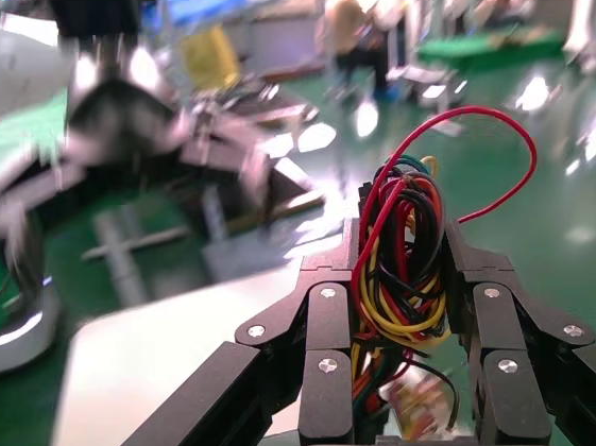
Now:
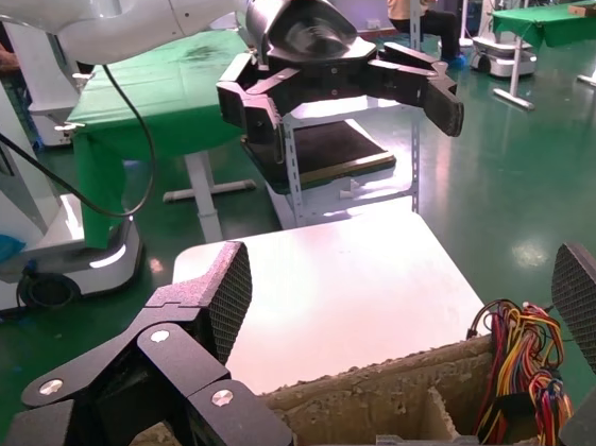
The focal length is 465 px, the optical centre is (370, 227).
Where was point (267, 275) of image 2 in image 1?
[177, 344]
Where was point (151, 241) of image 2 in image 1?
[72, 304]
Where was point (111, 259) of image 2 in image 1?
[15, 334]
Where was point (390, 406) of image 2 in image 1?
out of view
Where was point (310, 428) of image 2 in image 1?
out of view
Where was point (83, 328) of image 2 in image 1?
out of view
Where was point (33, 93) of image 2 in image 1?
out of view
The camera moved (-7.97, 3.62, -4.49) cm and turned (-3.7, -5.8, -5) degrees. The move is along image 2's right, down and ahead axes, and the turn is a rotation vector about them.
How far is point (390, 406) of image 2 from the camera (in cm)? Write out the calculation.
In image 1: out of view, so can't triangulate
Depth ≈ 44.0 cm
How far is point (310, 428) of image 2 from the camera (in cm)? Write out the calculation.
In image 1: out of view, so can't triangulate
Depth ≈ 42.1 cm
